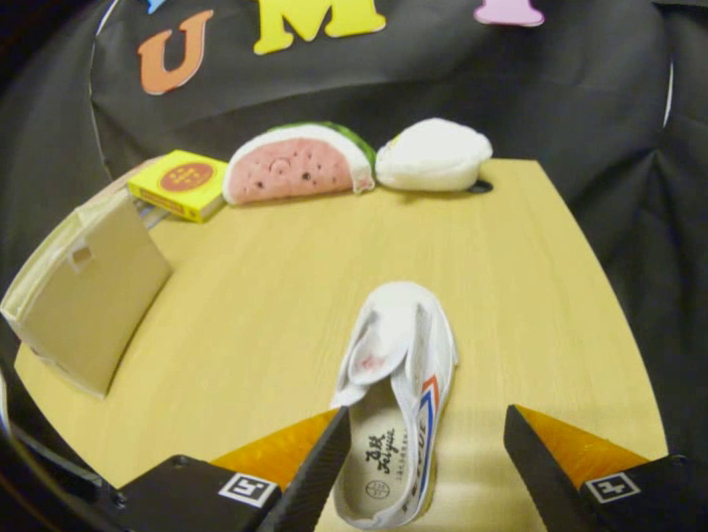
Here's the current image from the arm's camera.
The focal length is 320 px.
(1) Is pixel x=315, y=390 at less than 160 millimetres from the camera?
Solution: no
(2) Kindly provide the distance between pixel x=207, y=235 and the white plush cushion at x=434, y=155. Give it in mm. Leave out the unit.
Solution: 426
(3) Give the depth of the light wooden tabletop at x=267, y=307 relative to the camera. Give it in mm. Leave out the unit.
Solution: 354
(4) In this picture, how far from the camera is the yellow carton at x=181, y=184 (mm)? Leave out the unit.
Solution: 610
